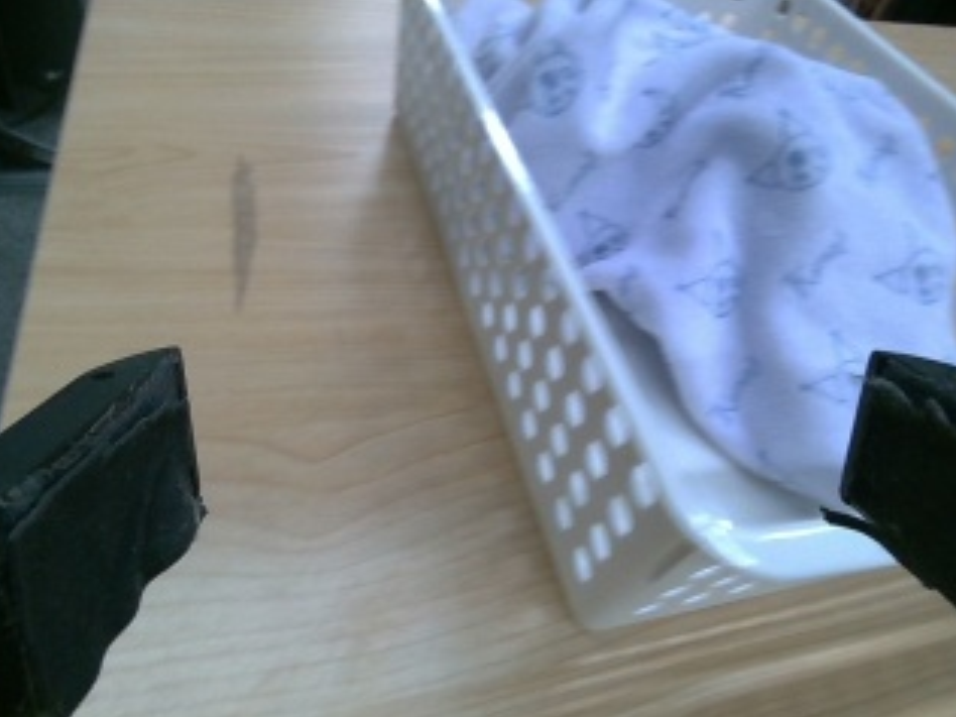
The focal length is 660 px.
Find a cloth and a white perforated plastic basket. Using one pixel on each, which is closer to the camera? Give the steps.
Cloth: at (733, 161), depth ≈ 23.7 cm
White perforated plastic basket: at (679, 536), depth ≈ 12.8 cm
Depths: 12.8 < 23.7
Closer to the camera: white perforated plastic basket
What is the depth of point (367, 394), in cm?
22.5
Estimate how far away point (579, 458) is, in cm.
16.7
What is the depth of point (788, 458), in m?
0.21
